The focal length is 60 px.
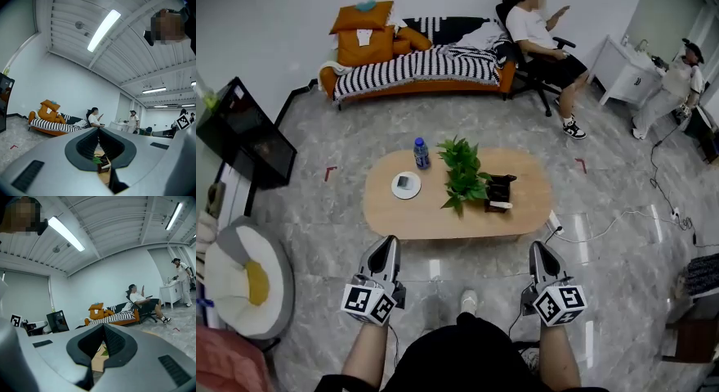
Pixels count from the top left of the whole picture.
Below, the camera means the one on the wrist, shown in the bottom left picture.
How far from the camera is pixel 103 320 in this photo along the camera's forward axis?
172.1cm

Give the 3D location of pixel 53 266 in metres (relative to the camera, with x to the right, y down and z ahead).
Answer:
(-1.909, -1.155, 2.027)

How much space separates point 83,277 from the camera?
8.716ft

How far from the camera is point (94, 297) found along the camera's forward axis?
2.447 meters

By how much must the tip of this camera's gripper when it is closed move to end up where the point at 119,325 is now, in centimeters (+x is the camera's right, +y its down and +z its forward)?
(59.8, 82.9, 134.0)

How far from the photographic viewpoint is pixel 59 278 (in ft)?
7.889

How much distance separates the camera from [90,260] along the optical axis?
2.347 metres

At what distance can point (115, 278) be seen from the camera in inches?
84.52

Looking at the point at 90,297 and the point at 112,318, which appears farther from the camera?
the point at 90,297

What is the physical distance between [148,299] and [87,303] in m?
2.252

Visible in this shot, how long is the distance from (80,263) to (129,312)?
2.810 meters

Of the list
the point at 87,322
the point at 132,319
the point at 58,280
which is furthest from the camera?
the point at 58,280

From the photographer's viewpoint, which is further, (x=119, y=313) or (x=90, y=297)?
(x=90, y=297)

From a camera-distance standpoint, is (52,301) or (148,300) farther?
(52,301)

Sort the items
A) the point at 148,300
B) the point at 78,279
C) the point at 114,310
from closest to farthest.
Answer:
the point at 148,300, the point at 114,310, the point at 78,279

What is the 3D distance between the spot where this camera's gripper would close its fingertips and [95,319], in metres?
2.001

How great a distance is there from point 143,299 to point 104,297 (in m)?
1.390

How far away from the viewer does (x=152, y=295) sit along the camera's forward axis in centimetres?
163.4

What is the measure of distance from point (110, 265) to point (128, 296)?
1428 millimetres

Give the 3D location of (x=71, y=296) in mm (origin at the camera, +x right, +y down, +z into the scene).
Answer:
(-1315, 139, 2752)

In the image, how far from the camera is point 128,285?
198.1 centimetres

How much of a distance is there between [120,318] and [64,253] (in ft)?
9.025

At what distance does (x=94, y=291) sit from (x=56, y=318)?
5.430 ft

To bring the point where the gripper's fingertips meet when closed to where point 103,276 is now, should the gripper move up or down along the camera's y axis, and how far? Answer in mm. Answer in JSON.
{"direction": "up", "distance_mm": 756}

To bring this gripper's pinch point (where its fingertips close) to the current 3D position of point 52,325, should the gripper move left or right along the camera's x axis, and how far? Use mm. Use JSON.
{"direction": "left", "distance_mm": 1327}

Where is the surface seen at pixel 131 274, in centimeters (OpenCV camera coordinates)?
(127.5, -74.2, 192.8)

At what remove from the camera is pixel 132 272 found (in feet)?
6.301
